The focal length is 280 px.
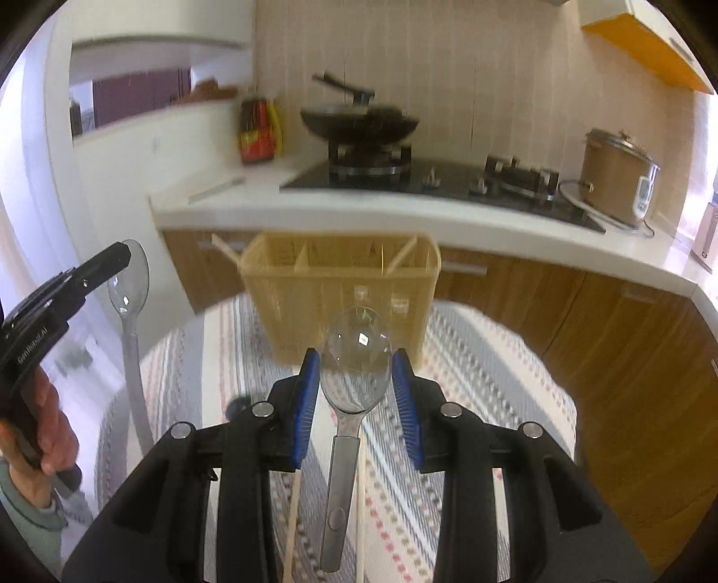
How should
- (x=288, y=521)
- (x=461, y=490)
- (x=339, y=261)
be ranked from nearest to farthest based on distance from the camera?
1. (x=461, y=490)
2. (x=288, y=521)
3. (x=339, y=261)

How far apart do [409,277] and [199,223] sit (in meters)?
0.514

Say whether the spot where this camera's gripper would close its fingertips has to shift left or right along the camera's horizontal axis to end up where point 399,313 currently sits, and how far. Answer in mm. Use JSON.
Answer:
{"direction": "right", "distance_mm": 38}

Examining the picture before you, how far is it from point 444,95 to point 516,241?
66.4 cm

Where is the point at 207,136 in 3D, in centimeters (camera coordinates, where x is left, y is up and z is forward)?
(46.2, 47.9, 65.8)

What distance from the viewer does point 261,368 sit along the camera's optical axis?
32.5 centimetres

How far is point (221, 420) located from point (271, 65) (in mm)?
1127

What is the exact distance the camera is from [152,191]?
1.712 feet

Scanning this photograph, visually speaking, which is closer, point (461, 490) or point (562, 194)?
point (461, 490)

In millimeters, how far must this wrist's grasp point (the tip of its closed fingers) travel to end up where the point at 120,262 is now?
166

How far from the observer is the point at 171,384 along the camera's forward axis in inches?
11.76

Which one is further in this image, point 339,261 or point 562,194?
point 562,194

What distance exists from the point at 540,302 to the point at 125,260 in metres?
0.626

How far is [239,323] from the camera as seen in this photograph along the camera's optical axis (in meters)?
0.387

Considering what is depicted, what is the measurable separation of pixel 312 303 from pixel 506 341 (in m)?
0.266

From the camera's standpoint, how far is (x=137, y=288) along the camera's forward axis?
5.53 inches

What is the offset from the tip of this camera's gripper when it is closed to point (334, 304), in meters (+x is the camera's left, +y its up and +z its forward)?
(0.022, 0.025, 0.123)

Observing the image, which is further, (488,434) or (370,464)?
(370,464)

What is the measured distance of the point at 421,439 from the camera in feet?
0.234

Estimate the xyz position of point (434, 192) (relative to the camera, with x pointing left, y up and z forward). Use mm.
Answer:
(-148, 192, 495)

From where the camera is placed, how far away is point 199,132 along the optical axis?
62.3 centimetres

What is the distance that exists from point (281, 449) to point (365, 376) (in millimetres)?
61

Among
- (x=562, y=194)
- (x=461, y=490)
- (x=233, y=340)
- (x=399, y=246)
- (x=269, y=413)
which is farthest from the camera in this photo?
(x=562, y=194)

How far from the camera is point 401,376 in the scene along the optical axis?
0.339 feet

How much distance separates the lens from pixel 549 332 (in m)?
0.512

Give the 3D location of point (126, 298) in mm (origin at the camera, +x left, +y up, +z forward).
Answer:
(151, -4, 134)

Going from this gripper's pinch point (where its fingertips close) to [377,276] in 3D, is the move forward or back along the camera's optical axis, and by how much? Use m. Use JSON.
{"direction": "forward", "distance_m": 0.097}
